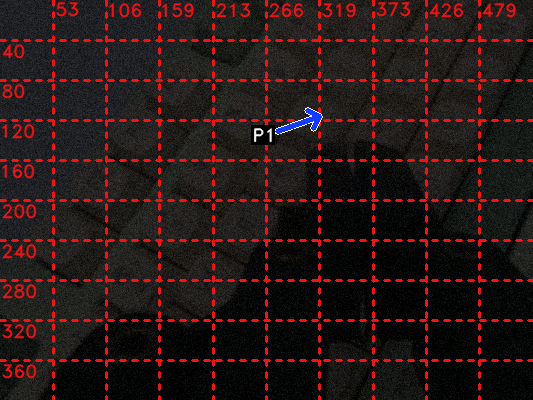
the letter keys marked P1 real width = 17 mm
